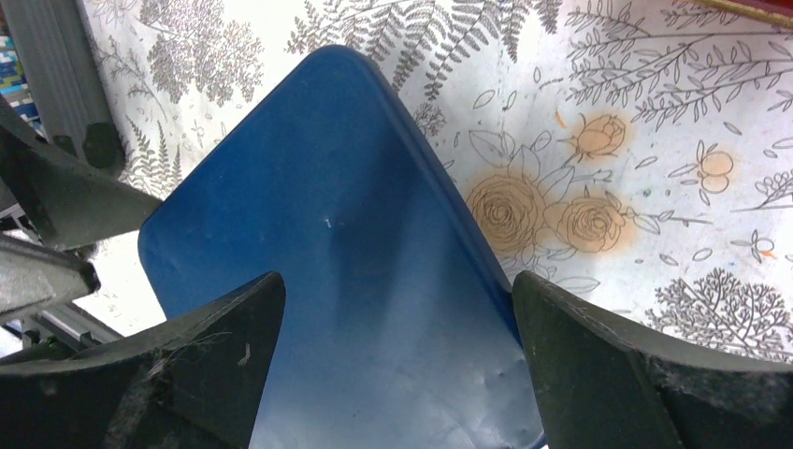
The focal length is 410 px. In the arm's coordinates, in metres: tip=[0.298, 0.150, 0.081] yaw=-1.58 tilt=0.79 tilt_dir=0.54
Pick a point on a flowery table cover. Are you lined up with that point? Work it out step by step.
Flowery table cover: pixel (598, 107)
Spot straight below the gripper: (415, 268)
Error right in the picture ≈ 0.057 m
Error up in the picture ≈ 0.064 m
Picture right, in the arm's axes = (cos(yaw), sin(yaw)) = (cos(-1.58), sin(-1.58)) = (-0.009, -1.000)
Picture up, in the arm's axes = (-sin(yaw), cos(yaw)) = (1.000, -0.009)
Move = error right × picture right + error up × picture up = 0.057 × (-0.009, -1.000) + 0.064 × (1.000, -0.009) = (0.063, -0.058) m
New position = tip + move = (0.298, 0.150) + (0.063, -0.058) = (0.361, 0.092) m
Length of the move = √(0.063² + (-0.058)²) = 0.086 m
Lined up (within 0.02 m)? 0.086 ≥ 0.02, so no
